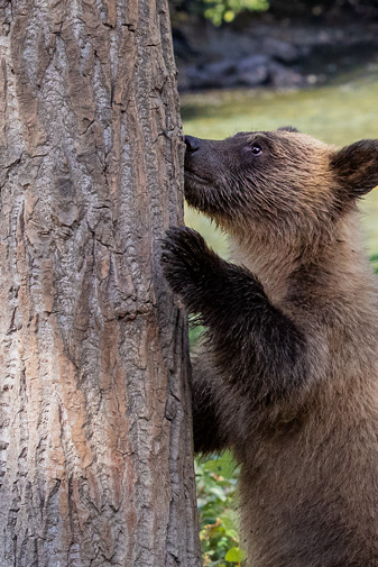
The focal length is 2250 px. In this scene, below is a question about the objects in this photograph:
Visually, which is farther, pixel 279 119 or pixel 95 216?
pixel 279 119

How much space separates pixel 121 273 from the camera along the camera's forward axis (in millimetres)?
6245

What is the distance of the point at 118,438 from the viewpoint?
6223mm

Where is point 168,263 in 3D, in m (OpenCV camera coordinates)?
(-0.06, -0.06, 6.45)

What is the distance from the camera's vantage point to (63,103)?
6022mm

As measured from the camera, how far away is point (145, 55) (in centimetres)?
621

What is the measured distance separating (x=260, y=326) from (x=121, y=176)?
113 centimetres

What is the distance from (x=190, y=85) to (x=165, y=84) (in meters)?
64.5

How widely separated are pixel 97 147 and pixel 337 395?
183 centimetres

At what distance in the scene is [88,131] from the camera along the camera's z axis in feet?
19.9

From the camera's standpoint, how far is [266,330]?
718 cm

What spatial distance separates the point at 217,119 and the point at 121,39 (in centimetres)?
5148

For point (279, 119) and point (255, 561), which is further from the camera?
point (279, 119)

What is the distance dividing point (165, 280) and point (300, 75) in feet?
218

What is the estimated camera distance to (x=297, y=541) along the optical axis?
24.7ft

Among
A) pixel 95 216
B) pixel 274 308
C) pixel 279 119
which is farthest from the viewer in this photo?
pixel 279 119

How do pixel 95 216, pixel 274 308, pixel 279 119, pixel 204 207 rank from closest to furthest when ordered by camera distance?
pixel 95 216, pixel 274 308, pixel 204 207, pixel 279 119

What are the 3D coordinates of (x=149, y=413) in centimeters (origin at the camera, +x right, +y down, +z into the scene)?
(-11, 37, 633)

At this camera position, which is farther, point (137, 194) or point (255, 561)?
point (255, 561)

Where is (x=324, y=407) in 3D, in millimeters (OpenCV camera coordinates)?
(457, 415, 7563)

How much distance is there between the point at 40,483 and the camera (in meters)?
6.18

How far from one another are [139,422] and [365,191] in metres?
2.56

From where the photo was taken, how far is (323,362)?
7497 mm
